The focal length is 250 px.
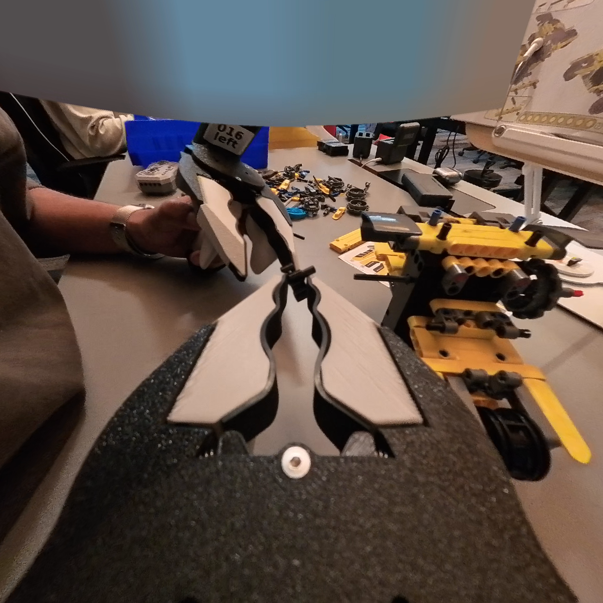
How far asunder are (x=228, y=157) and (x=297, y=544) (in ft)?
0.941

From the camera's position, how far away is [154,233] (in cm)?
27.6

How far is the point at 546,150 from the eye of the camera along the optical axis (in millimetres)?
245

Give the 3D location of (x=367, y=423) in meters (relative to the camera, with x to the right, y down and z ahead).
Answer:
(0.017, 0.031, 0.064)

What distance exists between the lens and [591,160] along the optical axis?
21.7cm

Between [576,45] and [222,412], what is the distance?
0.427m

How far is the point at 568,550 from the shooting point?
0.451 feet

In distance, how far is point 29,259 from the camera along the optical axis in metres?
0.204

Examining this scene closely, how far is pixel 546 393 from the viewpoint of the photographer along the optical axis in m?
0.128

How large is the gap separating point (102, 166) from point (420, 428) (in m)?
1.168

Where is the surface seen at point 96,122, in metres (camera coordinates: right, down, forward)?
(-0.624, -0.547, 0.770)

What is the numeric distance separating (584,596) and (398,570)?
0.605ft

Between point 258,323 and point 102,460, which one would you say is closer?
point 102,460

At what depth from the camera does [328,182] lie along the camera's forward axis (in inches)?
20.15

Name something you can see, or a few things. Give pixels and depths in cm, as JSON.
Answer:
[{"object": "yellow-and-black brick model", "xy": [457, 293], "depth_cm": 13.9}]

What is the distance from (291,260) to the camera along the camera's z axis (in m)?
0.207

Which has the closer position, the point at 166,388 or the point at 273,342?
the point at 166,388

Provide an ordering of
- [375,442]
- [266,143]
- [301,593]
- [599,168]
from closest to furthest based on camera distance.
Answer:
[301,593]
[375,442]
[599,168]
[266,143]
